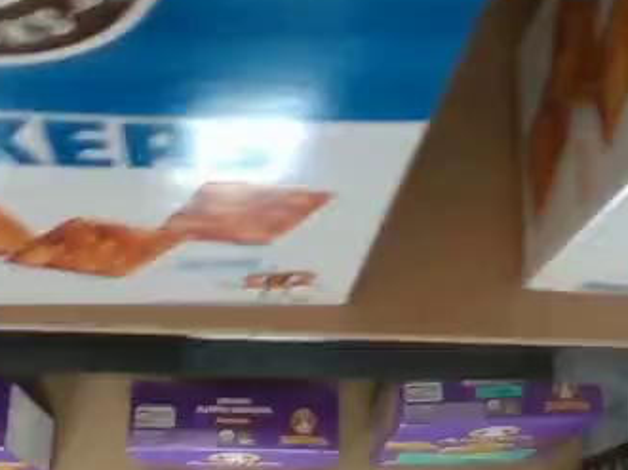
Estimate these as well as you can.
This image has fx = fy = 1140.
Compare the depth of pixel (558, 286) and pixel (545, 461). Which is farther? Pixel (545, 461).
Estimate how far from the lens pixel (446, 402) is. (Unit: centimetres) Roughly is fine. 77 cm.
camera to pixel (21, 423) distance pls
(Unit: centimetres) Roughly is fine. 79 cm.
